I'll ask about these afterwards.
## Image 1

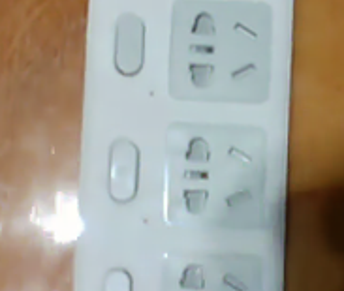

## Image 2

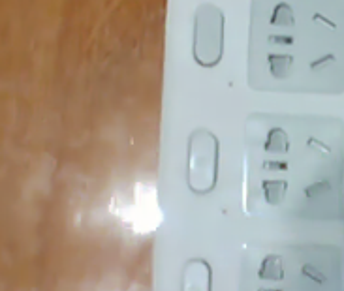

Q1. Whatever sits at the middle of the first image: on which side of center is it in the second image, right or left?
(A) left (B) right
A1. (B) right

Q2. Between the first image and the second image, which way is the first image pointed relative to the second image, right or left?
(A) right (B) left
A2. (A) right

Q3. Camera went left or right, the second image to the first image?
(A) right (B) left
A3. (A) right

